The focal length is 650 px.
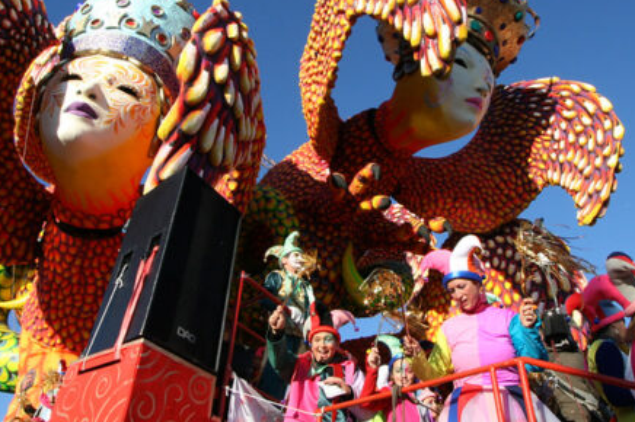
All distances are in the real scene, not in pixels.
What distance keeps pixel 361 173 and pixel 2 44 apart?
367 cm

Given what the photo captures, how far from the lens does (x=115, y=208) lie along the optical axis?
584cm

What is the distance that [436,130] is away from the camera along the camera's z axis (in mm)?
7367

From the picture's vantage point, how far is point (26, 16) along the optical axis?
234 inches

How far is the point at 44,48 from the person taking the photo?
6.21m

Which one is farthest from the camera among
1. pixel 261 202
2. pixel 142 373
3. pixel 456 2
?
pixel 261 202

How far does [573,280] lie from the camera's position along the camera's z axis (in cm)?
682

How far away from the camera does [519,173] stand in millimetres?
7866

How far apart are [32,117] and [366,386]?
3650 millimetres

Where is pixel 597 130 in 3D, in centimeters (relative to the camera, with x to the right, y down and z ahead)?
(318, -92, 723)

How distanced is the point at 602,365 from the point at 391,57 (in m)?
4.91

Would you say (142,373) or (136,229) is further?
(136,229)

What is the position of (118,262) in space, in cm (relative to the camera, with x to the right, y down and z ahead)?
(-121, 31, 401)

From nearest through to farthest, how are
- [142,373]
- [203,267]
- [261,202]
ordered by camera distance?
[142,373] → [203,267] → [261,202]

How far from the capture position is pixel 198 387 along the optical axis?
11.9 ft

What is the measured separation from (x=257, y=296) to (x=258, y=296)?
0.07m

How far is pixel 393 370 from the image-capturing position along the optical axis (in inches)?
180

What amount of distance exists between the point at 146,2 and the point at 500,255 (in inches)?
194

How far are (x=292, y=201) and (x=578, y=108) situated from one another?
3.61m

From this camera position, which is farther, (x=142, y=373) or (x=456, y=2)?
(x=456, y=2)

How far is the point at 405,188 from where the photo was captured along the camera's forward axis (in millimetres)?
7943

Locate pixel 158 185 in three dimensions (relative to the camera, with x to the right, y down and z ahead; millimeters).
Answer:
(-1039, -169, 4264)

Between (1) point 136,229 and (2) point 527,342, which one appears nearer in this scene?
(2) point 527,342
